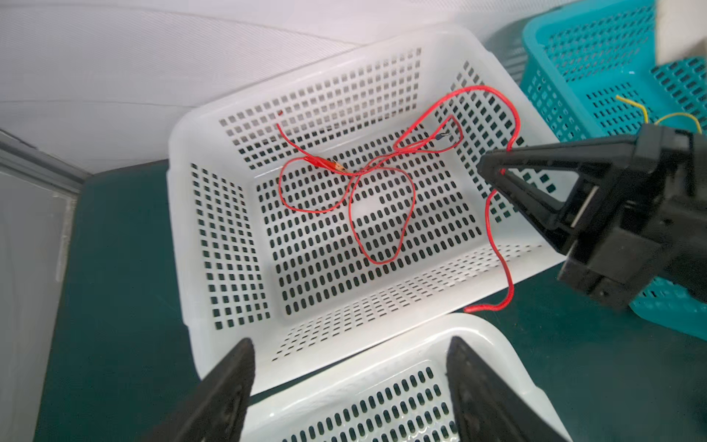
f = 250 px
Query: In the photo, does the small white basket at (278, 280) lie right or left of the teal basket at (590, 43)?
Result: left
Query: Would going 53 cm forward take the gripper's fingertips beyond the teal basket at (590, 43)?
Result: yes
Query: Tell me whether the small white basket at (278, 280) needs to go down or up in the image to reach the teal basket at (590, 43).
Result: up
